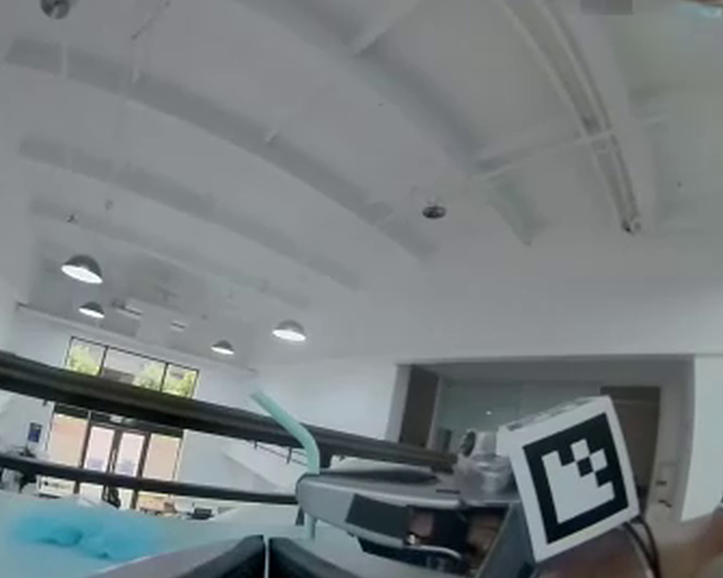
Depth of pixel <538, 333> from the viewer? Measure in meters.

Close to 4.046 meters.

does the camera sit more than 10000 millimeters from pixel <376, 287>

nope

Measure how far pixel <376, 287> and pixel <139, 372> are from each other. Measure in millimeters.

4900 millimeters or so.

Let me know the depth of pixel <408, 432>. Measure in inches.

210.2 inches from the camera.

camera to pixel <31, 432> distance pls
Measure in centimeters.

Depth: 429.7 centimeters.

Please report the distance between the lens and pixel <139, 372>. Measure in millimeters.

Roughly 5258 millimeters from the viewpoint.

